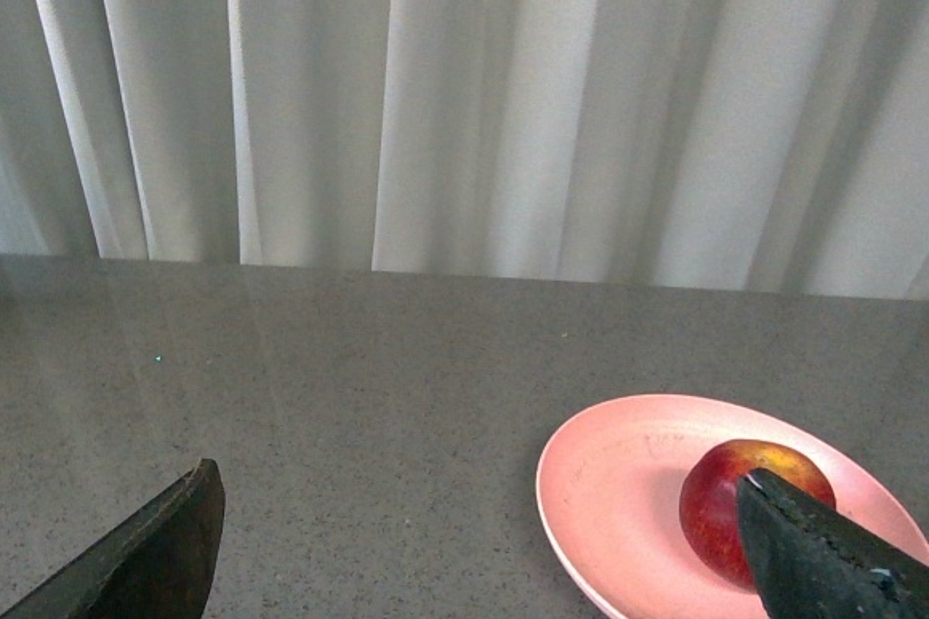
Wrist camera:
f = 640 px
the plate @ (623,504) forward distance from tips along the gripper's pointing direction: 239 mm
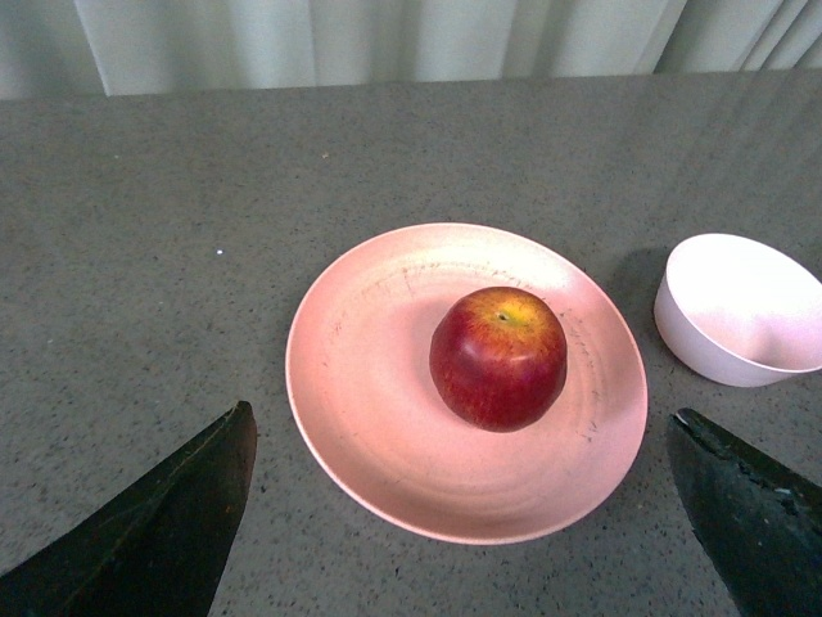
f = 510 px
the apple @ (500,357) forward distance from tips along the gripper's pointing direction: 144 mm
